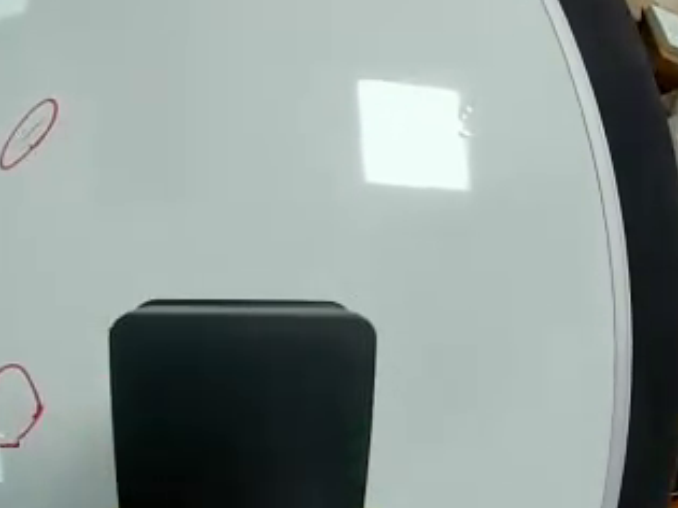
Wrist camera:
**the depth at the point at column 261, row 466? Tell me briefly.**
7.6 cm from the camera.

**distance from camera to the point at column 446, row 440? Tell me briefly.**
Roughly 22.1 cm.

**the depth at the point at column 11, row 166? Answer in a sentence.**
I'd say 19.7 cm.

